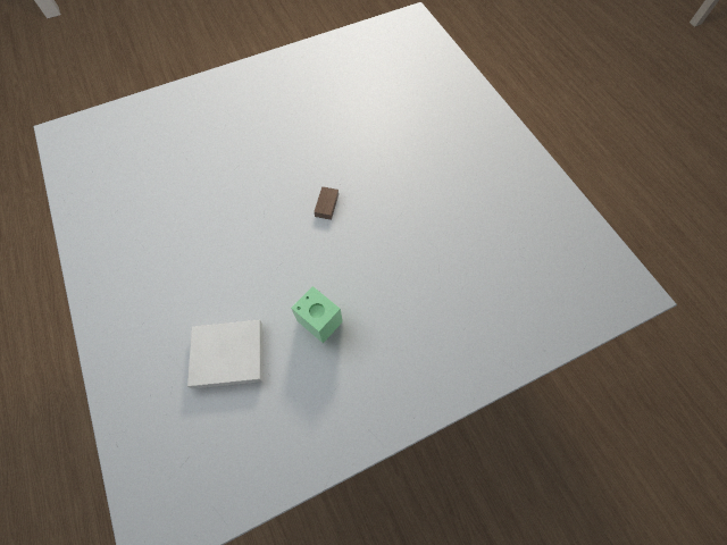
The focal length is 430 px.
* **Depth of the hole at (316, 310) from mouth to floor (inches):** 0.4
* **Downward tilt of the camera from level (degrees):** 65
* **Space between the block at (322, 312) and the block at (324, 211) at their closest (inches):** 7.6
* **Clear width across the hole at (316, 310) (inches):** 1.1
